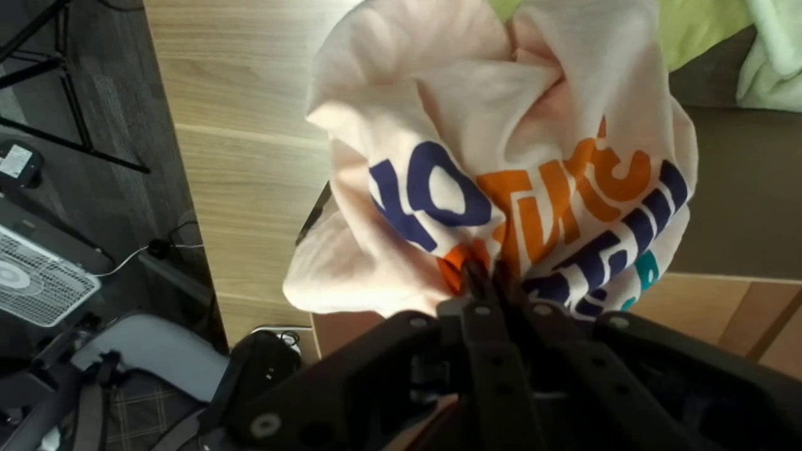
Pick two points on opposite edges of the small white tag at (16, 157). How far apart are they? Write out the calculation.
Real size ≈ 10.9 cm
Edges: (6, 173), (23, 148)
Size in pixels = √((23 − 6)² + (173 − 148)²) = 30 px
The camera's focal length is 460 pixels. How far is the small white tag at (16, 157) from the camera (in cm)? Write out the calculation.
Depth = focal length × real size / size in pixels = 460 × 10.9 / 30 = 167.1 cm
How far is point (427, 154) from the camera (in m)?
0.164
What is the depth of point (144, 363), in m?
1.237
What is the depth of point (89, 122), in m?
1.480
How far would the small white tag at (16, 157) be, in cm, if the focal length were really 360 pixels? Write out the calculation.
Depth = focal length × real size / size in pixels = 360 × 10.9 / 30 = 130.8 cm
